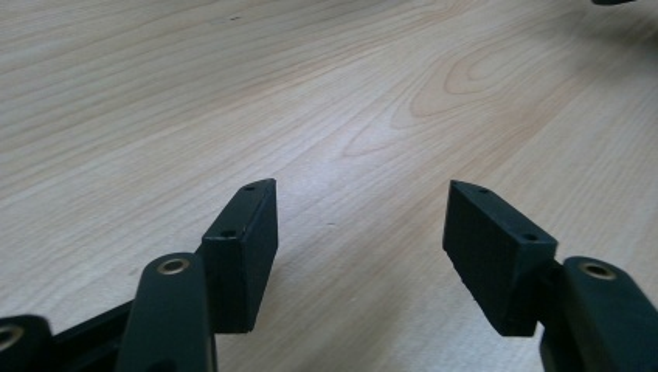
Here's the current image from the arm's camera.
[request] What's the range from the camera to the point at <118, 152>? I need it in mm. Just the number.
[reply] 131
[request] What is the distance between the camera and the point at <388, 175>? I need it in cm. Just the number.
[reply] 14.4
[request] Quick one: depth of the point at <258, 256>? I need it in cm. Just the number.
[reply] 7.7
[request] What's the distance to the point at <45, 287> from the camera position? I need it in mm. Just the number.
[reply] 102
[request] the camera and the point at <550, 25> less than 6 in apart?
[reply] No
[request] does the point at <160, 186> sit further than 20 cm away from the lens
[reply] No
